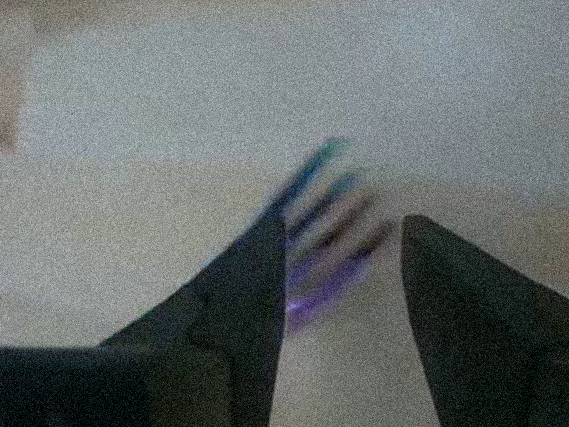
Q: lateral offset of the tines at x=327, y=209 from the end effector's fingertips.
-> Left by 0.2 centimeters.
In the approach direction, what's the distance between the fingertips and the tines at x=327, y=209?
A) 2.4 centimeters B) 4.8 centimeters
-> A
